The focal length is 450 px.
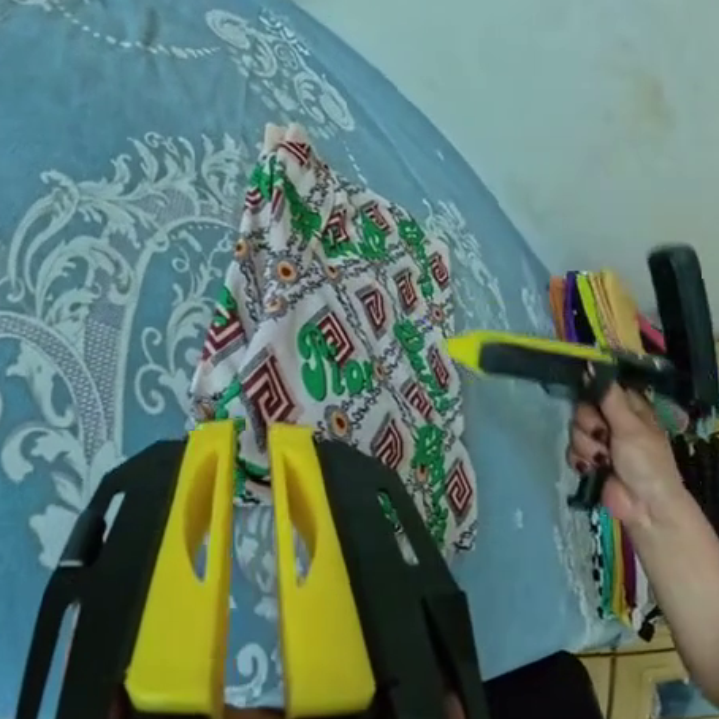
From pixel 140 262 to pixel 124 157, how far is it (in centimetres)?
11.6

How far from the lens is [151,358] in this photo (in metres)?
0.285

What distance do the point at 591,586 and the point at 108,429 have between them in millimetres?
1123

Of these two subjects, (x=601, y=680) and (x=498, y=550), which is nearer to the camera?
(x=498, y=550)

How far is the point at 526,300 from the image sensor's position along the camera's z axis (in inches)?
49.05

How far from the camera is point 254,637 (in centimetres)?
25.1

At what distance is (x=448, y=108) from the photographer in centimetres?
116.7

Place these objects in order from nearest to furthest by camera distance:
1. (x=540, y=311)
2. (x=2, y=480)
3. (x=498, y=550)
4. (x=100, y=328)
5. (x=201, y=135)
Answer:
(x=2, y=480), (x=100, y=328), (x=201, y=135), (x=498, y=550), (x=540, y=311)

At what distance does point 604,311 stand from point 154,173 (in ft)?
4.439

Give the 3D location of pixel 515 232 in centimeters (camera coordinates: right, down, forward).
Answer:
(53.7, -43.7, 148.8)

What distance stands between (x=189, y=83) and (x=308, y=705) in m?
0.588

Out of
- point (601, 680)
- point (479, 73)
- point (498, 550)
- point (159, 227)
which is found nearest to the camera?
point (159, 227)

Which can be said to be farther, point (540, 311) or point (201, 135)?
point (540, 311)

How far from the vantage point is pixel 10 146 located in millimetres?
254

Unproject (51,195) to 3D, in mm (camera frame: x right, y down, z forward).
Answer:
(-216, -132, 268)

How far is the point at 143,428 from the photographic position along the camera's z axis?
0.257 metres

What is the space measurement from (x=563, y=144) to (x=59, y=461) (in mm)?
1517

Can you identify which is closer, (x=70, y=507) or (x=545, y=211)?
(x=70, y=507)

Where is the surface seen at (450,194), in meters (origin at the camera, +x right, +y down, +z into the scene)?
(0.221, -0.385, 1.026)

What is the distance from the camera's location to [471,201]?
1152mm

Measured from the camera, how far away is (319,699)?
0.181 feet

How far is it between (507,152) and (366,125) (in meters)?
0.681

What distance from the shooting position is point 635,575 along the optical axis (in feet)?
3.172
